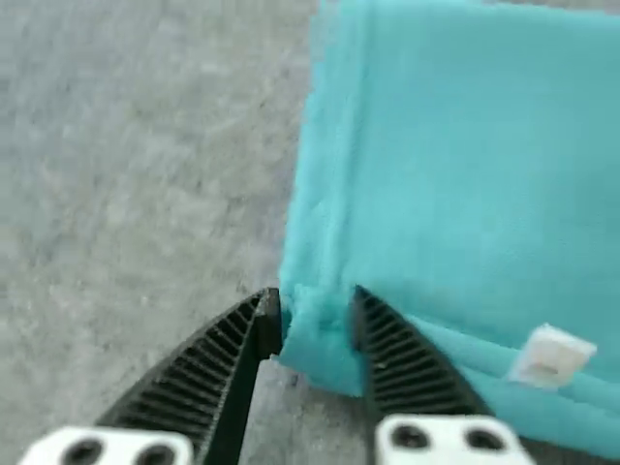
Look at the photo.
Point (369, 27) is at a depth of 0.151m.
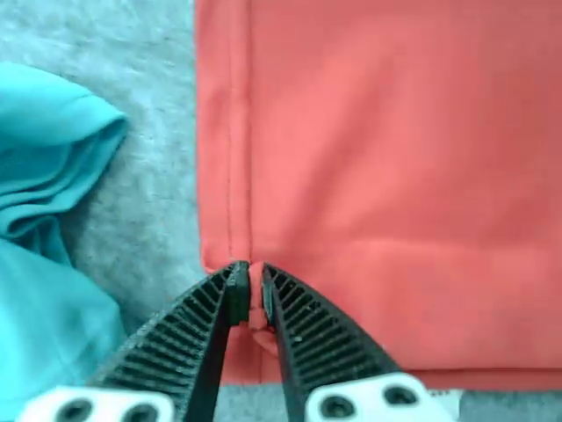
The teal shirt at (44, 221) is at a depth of 0.131m.
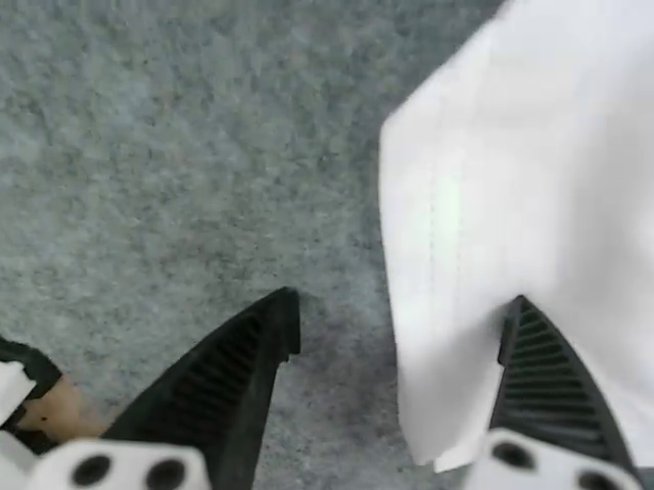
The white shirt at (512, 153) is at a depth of 0.093m.
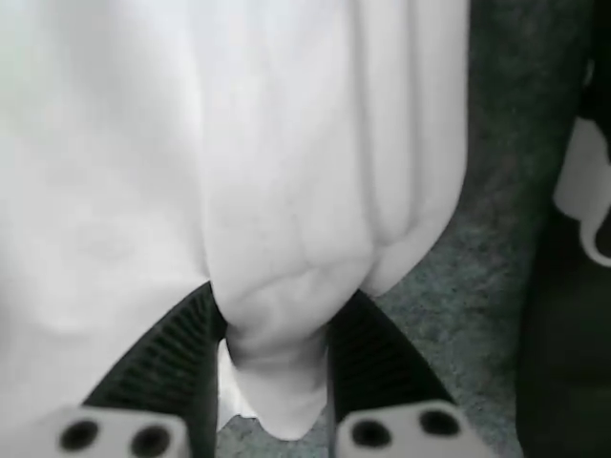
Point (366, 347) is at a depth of 0.099m.
